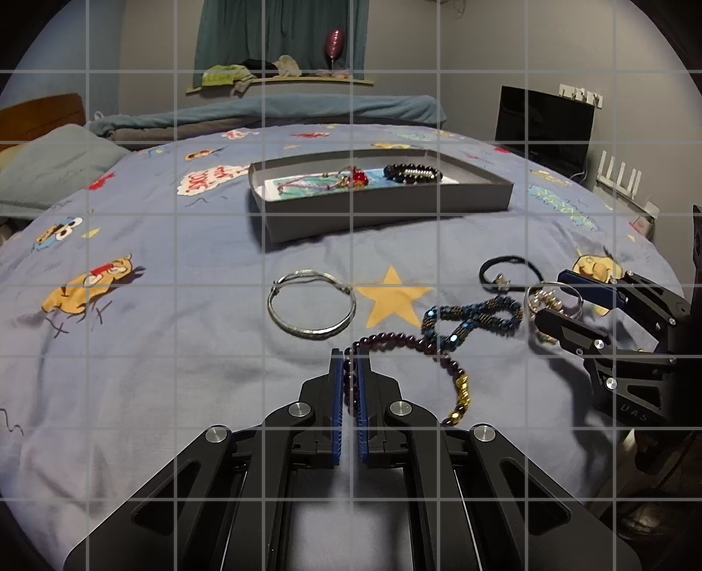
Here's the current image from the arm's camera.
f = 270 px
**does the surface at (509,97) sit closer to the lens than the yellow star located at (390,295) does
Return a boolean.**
False

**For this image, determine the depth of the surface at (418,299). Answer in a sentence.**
The camera sees the surface at (418,299) at a depth of 0.17 m.

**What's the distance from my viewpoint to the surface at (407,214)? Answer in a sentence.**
The camera sees the surface at (407,214) at a depth of 0.24 m.

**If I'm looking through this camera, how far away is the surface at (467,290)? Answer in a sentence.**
The range from the camera to the surface at (467,290) is 0.17 m.

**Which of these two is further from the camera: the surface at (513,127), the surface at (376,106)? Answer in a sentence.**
As for the surface at (513,127) and the surface at (376,106), the farther away is the surface at (513,127).

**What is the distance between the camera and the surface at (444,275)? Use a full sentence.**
The distance from the camera to the surface at (444,275) comes out to 0.18 m.

